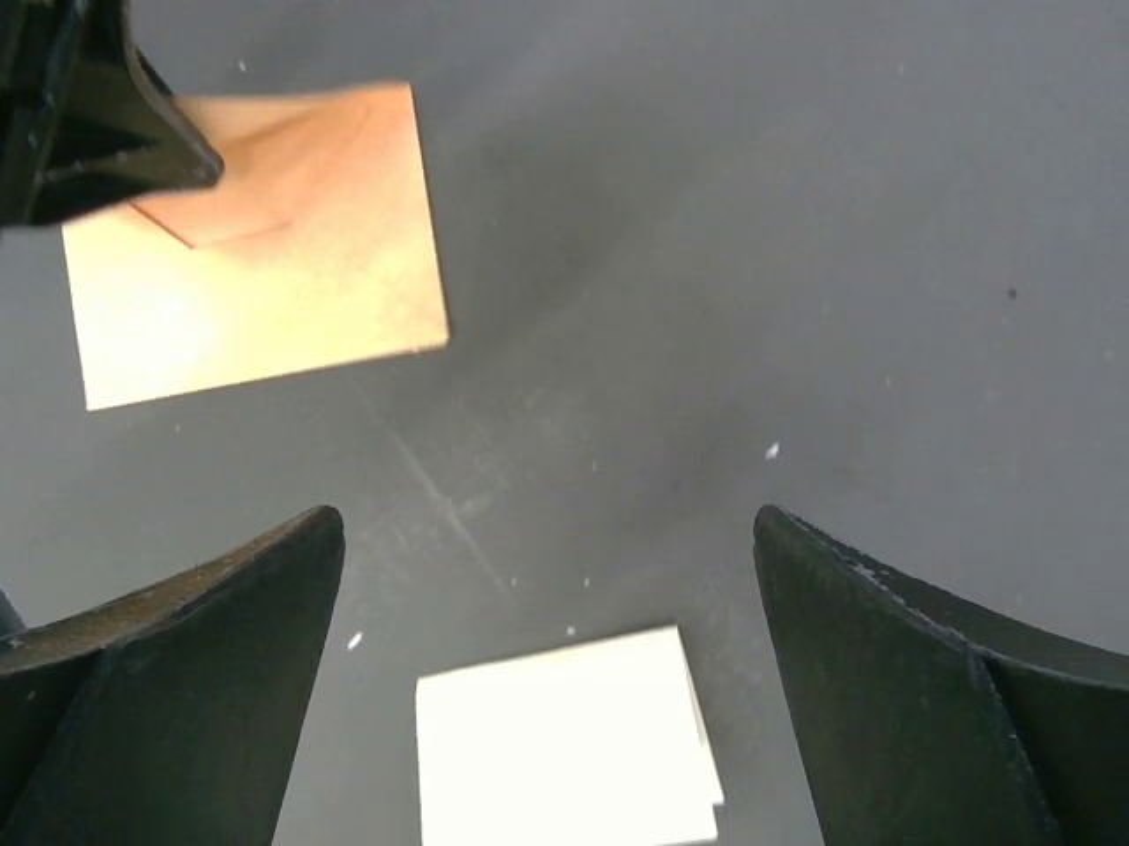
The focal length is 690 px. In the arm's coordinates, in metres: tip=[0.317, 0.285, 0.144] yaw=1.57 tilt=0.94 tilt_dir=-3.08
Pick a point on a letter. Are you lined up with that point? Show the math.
Letter: pixel (565, 741)
Spot straight below the gripper: (578, 501)
Error right in the picture ~ -0.003 m
Error up in the picture ~ -0.089 m
Picture right, in the arm's axes = (cos(yaw), sin(yaw)) = (cos(1.57), sin(1.57)) = (0.001, 1.000)
Picture up, in the arm's axes = (-sin(yaw), cos(yaw)) = (-1.000, 0.001)
Move = error right * picture right + error up * picture up = -0.003 * (0.001, 1.000) + (-0.089) * (-1.000, 0.001) = (0.089, -0.003) m
Target = tip + move = (0.317, 0.285) + (0.089, -0.003) = (0.406, 0.282) m
Length of the move = sqrt(0.089**2 + (-0.003)**2) = 0.089 m
Lined up (within 0.02 m)? 0.089 >= 0.02, so no
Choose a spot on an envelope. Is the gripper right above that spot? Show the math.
Envelope: pixel (265, 265)
Spot straight below the gripper: (578, 501)
Error right in the picture ~ -0.134 m
Error up in the picture ~ 0.098 m
Picture right, in the arm's axes = (cos(yaw), sin(yaw)) = (cos(1.57), sin(1.57)) = (0.001, 1.000)
Picture up, in the arm's axes = (-sin(yaw), cos(yaw)) = (-1.000, 0.001)
Move = error right * picture right + error up * picture up = -0.134 * (0.001, 1.000) + 0.098 * (-1.000, 0.001) = (-0.098, -0.134) m
Target = tip + move = (0.317, 0.285) + (-0.098, -0.134) = (0.219, 0.151) m
Length of the move = sqrt((-0.098)**2 + (-0.134)**2) = 0.166 m
Lined up (within 0.02 m)? 0.166 >= 0.02, so no
